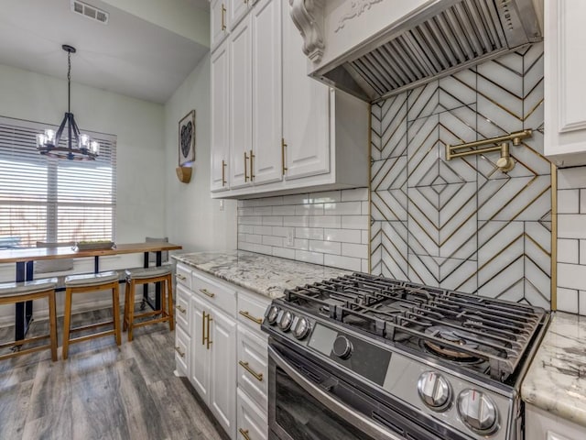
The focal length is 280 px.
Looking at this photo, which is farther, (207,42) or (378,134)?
(207,42)

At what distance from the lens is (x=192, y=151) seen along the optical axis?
345 cm

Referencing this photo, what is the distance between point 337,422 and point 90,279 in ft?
8.74

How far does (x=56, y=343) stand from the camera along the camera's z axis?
2.43 meters

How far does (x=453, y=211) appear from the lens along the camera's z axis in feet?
4.04

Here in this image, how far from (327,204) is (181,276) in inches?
46.7

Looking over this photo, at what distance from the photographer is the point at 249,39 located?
1841mm

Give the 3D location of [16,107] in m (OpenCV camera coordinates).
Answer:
(-3.36, -1.37, 3.45)

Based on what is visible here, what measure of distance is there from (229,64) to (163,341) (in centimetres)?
260

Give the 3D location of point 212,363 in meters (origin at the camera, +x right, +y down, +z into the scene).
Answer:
(-0.46, 0.83, 1.64)

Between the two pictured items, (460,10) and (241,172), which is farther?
(241,172)

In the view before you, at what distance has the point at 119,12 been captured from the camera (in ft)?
8.12

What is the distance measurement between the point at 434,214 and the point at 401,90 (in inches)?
24.7

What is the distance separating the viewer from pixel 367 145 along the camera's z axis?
5.02 feet

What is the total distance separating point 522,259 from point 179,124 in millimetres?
4047

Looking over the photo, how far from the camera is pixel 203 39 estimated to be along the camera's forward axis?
9.68ft

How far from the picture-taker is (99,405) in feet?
6.14

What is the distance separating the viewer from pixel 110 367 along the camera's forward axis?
7.69ft

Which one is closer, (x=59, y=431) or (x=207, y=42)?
(x=59, y=431)

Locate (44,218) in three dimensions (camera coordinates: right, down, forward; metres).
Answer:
(-3.23, -0.02, 3.67)

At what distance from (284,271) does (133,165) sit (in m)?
3.70

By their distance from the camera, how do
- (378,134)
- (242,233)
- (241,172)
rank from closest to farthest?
(378,134) < (241,172) < (242,233)

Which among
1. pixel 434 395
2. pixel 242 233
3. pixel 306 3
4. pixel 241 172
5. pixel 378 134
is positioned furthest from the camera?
pixel 242 233
